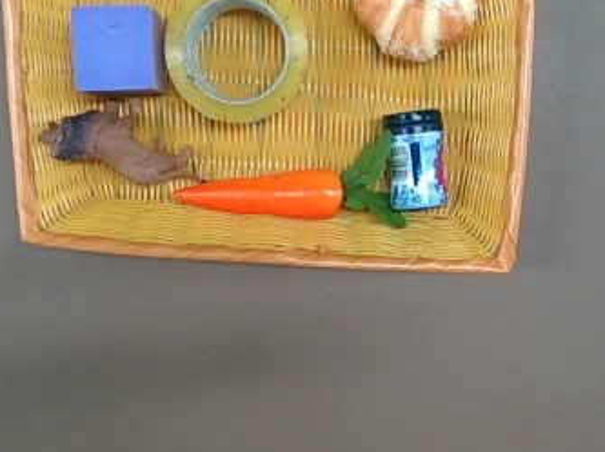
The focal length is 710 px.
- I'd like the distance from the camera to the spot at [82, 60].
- 21.5 in.
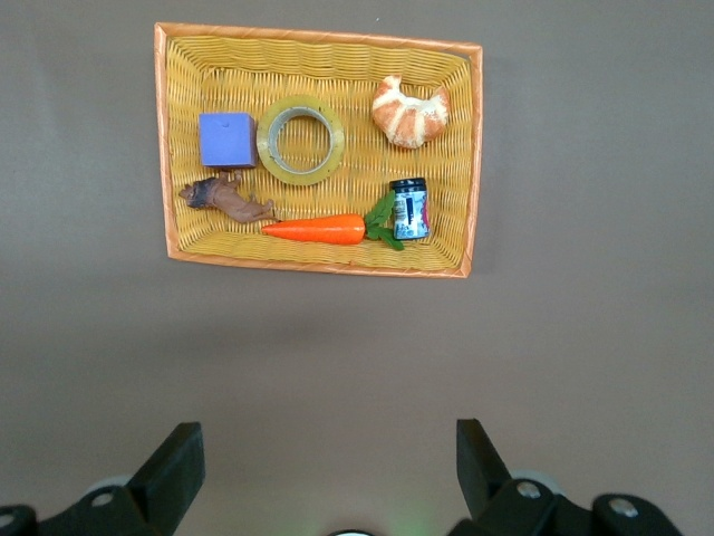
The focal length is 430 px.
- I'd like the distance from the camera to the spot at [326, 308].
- 24.7 in.
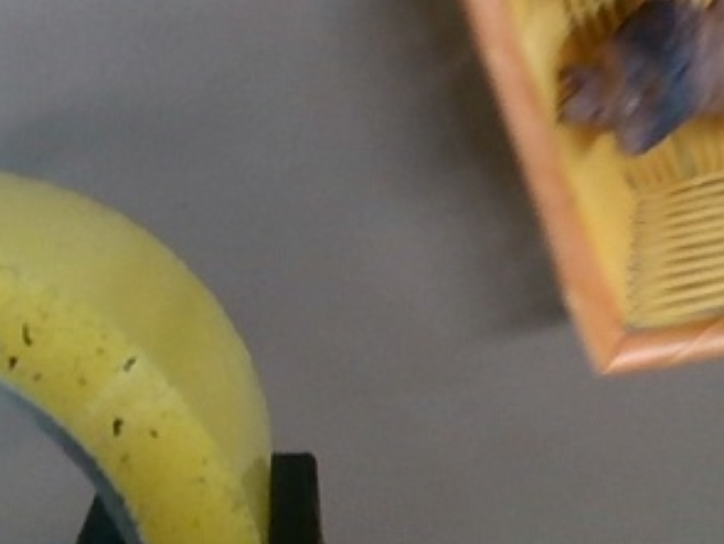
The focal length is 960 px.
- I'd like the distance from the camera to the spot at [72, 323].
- 4.7 in.
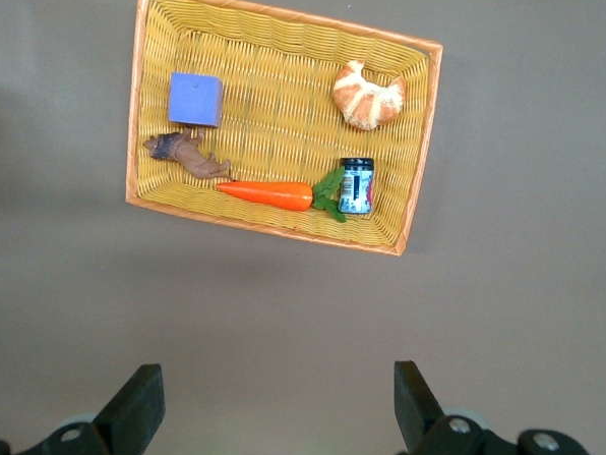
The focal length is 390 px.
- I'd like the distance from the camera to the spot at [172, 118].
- 20.3 in.
